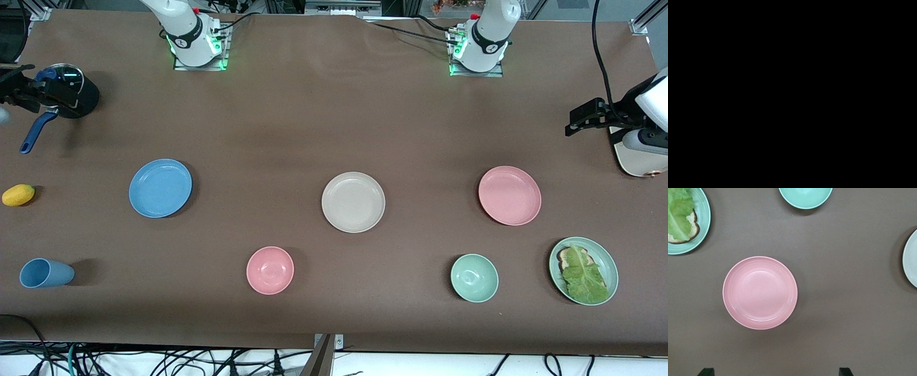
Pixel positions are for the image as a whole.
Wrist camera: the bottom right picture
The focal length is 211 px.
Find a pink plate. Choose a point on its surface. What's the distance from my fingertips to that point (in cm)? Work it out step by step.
Where the fingertips would meet: at (777, 372), depth ≈ 16.4 cm
Pink plate: at (759, 292), depth ≈ 58.2 cm
Ahead = object depth - fingertip depth = 58.2 - 16.4 = 41.8 cm
Right of the fingertips ≈ -7.5 cm
Down from the fingertips ≈ -6.2 cm
Straight-line distance = √(ahead² + right² + down²) = √(41.8² + (-7.5)² + (-6.2)²) = 42.9 cm
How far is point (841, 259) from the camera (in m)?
0.58
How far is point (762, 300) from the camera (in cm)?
58.6
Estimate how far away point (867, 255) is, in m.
0.58
